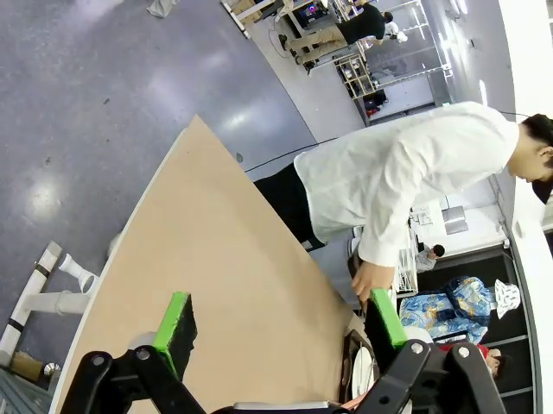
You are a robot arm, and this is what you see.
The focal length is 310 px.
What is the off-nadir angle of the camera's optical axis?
62°

